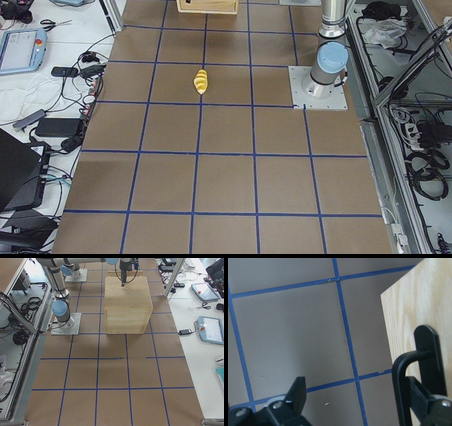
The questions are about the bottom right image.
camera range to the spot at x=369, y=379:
0.382 metres
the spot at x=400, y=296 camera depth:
0.207 metres
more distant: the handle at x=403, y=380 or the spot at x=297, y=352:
The spot at x=297, y=352
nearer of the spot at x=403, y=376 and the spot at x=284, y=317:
The spot at x=403, y=376
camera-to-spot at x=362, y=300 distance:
0.378 metres
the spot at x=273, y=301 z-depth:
0.357 metres
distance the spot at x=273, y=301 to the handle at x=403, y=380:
0.321 metres
